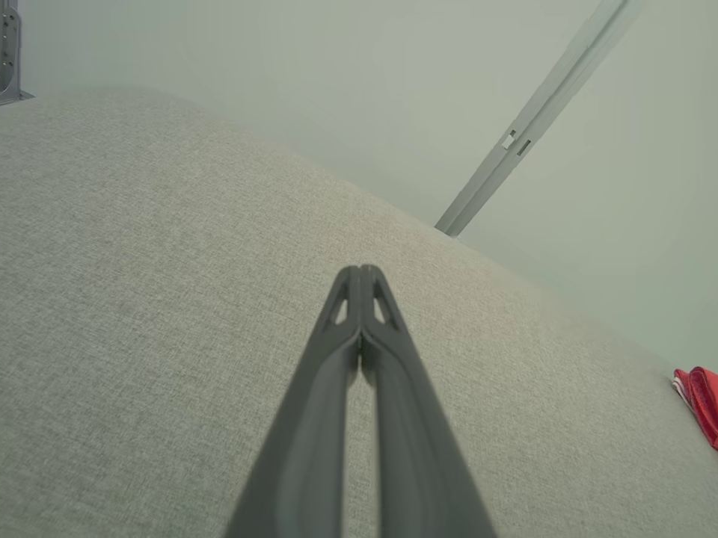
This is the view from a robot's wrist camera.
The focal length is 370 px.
the spot at pixel (x=713, y=351) range from camera - 99.7 cm
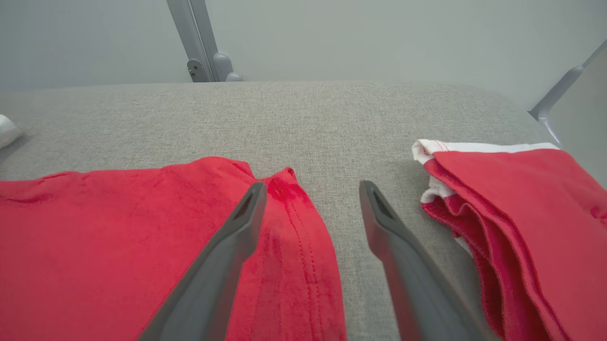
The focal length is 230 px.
the spot at pixel (x=378, y=307) range from camera - 13.5 cm
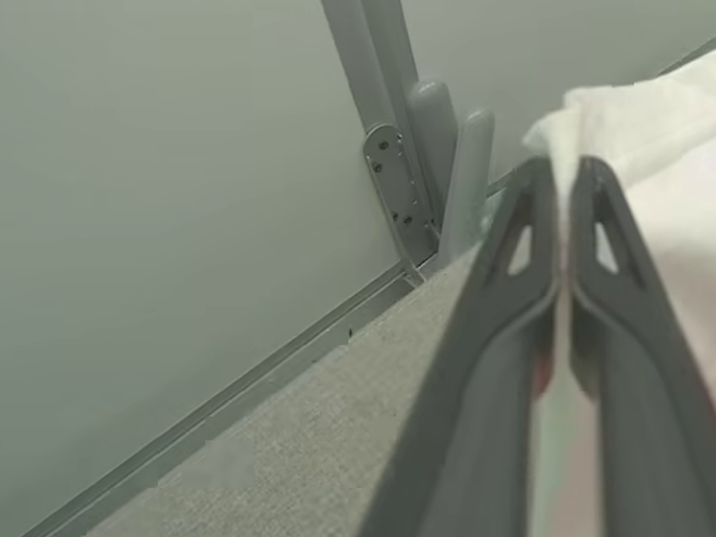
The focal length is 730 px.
the spot at pixel (x=110, y=191) range from camera - 52.2 cm
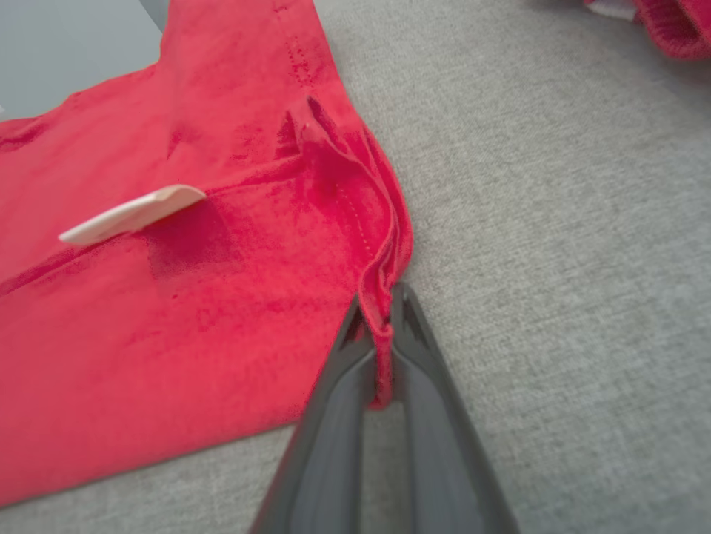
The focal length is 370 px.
the bunched hem near (x=381, y=297) range from camera - 9.4 cm
